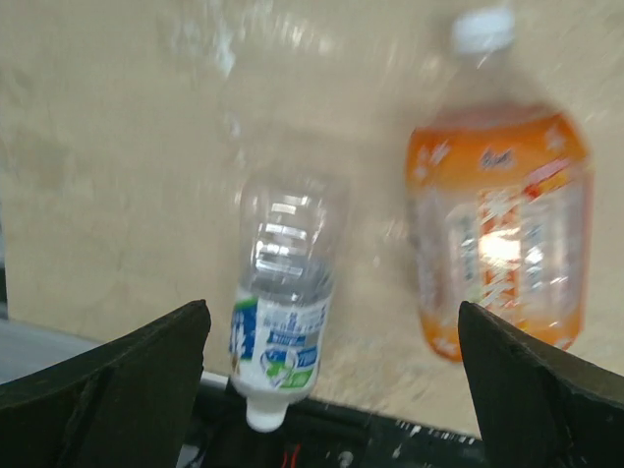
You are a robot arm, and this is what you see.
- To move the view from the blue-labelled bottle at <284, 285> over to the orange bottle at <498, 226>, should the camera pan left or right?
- right
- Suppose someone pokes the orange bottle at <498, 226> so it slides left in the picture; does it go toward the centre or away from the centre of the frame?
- toward the centre
